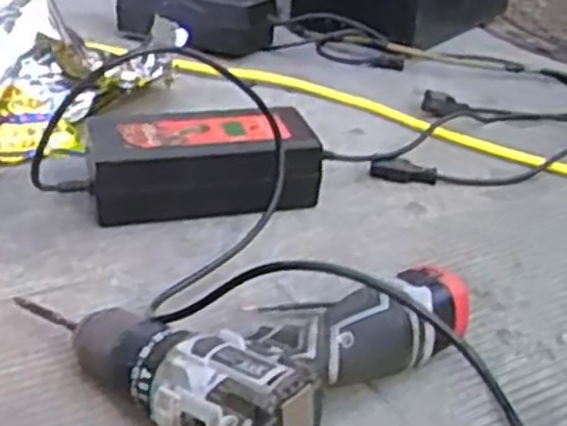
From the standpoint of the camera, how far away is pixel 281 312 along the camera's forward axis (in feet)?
1.908

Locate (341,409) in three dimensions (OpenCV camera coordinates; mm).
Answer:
(34, 115, 504)

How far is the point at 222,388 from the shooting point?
43.2 centimetres

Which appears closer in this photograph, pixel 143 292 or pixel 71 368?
pixel 71 368

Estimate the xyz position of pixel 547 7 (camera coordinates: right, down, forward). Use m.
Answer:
(0.396, -0.308, 1.271)

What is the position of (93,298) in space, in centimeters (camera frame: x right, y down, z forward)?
(-12.8, 5.8, 59.1)

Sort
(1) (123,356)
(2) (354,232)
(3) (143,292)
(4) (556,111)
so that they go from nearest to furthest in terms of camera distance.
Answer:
(1) (123,356), (3) (143,292), (2) (354,232), (4) (556,111)

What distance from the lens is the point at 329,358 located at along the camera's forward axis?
48.4 centimetres

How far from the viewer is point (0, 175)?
700 mm

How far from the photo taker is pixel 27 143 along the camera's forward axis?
0.750m

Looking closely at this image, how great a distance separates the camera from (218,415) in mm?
426

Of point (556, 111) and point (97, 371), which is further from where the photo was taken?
point (556, 111)

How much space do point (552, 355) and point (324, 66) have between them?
563mm

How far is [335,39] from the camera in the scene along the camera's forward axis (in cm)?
103.1

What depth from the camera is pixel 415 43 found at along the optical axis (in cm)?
101.2

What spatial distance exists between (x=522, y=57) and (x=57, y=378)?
2.539ft

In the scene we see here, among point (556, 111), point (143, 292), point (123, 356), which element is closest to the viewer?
point (123, 356)

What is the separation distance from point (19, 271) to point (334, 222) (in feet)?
0.779

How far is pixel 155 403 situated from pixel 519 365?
0.246m

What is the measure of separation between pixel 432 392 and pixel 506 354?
77 millimetres

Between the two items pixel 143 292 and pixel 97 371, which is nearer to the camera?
pixel 97 371

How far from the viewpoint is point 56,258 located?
0.622 metres

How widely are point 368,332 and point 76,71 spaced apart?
0.468m
